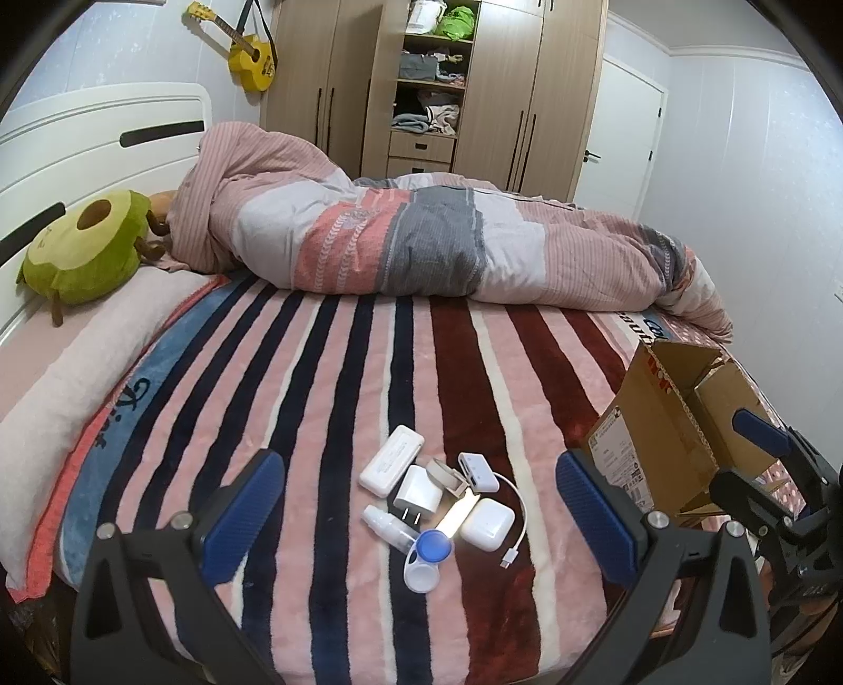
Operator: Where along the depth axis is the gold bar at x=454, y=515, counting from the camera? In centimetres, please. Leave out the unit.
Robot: 28.7
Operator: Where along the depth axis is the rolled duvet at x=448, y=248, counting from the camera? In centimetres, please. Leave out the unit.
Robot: 55.9
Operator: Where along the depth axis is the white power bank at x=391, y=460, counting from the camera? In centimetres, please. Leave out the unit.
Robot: 32.7
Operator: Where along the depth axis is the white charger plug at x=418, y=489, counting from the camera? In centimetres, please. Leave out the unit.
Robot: 29.9
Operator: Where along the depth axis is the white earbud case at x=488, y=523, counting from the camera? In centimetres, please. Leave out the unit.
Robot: 27.9
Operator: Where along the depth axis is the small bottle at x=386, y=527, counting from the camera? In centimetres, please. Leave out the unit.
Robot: 26.8
